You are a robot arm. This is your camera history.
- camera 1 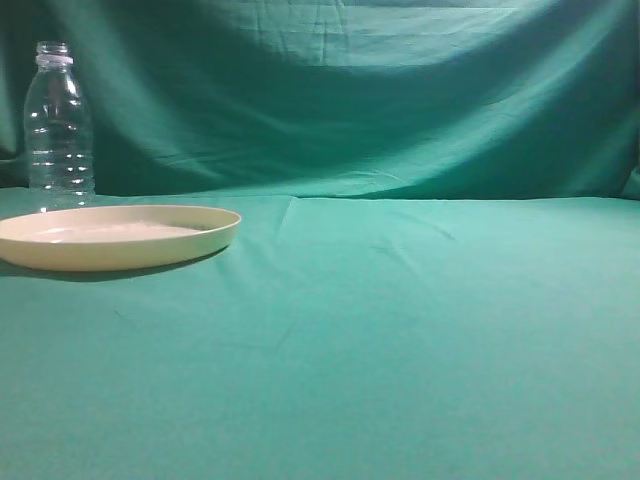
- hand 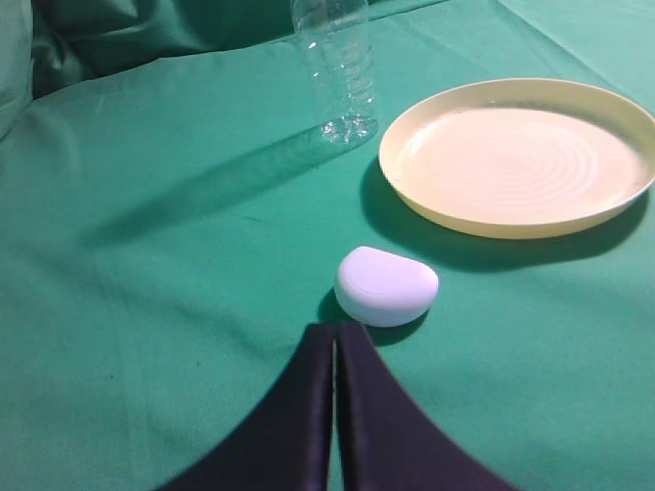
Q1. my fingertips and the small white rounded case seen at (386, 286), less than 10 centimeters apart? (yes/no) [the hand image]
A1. no

